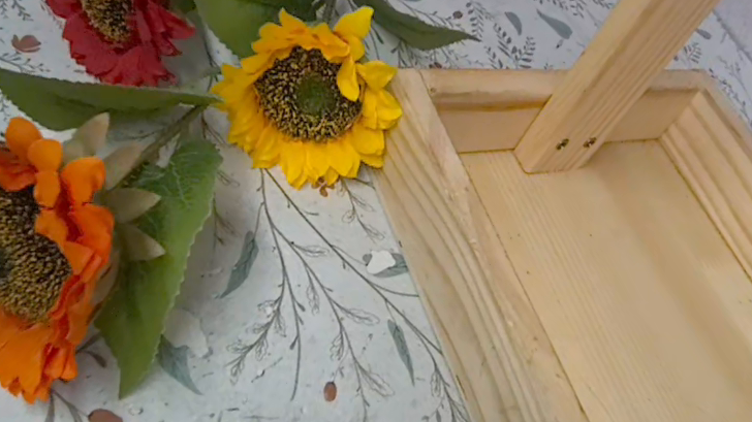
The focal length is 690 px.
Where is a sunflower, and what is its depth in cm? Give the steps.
Position in the image: (314, 107)
Edges: (281, 12), (337, 177)
Apparent size = √((337 - 281)² + (177 - 12)²) = 174 px
Real size ≈ 7.8 cm
Distance from the camera = focal length · real size / apparent size = 690 · 7.8 / 174 = 30.9 cm
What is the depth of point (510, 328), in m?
0.275
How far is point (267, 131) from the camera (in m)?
0.339
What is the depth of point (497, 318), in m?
0.281
